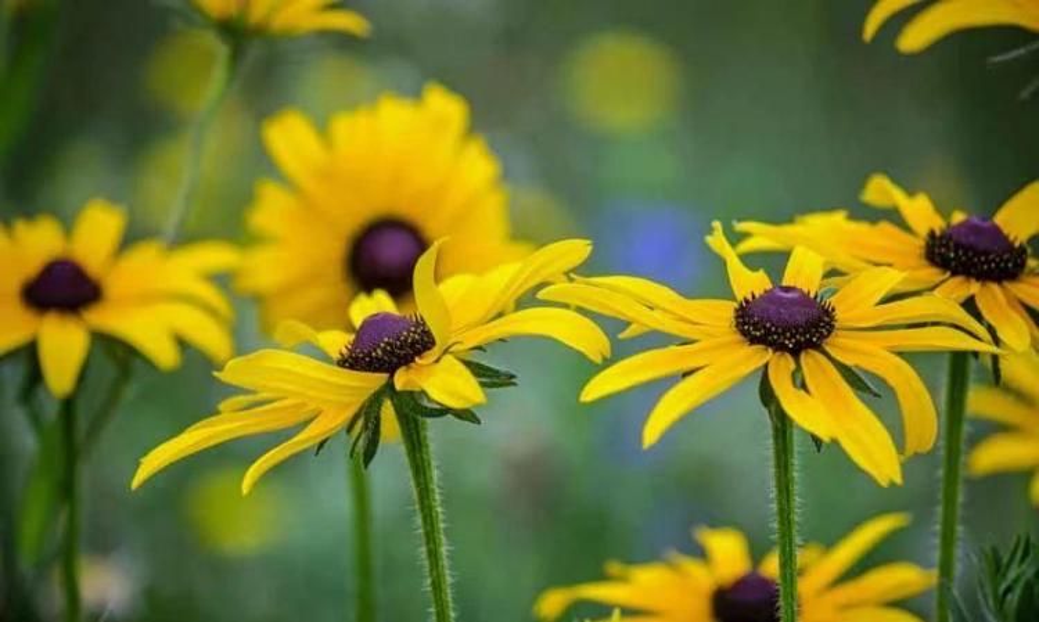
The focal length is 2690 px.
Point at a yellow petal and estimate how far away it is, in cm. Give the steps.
Pixel: (540, 327)
Opposite edges: (453, 335), (608, 338)
Span in the image = sqrt((608 - 453)**2 + (338 - 335)**2) = 155 px
True span ~ 2.5 cm
Depth = focal length * true span / span in the image = 2690 * 2.5 / 155 = 43.4 cm
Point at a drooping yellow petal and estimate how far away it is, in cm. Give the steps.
Pixel: (703, 388)
Opposite edges: (643, 431), (764, 347)
Span in the image = sqrt((764 - 643)**2 + (431 - 347)**2) = 147 px
True span ~ 2.2 cm
Depth = focal length * true span / span in the image = 2690 * 2.2 / 147 = 40.3 cm
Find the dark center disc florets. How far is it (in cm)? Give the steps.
Pixel: (786, 319)
Opposite edges: (736, 316), (836, 322)
Span in the image = sqrt((836 - 736)**2 + (322 - 316)**2) = 100 px
True span ~ 1.6 cm
Depth = focal length * true span / span in the image = 2690 * 1.6 / 100 = 43.0 cm
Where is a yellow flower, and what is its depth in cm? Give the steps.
Pixel: (391, 360)
Opposite edges: (141, 460), (590, 248)
Span in the image = sqrt((590 - 141)**2 + (460 - 248)**2) = 497 px
True span ~ 7.9 cm
Depth = focal length * true span / span in the image = 2690 * 7.9 / 497 = 42.8 cm
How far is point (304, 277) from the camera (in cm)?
64.6
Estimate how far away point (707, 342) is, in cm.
42.6
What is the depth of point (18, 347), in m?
0.554
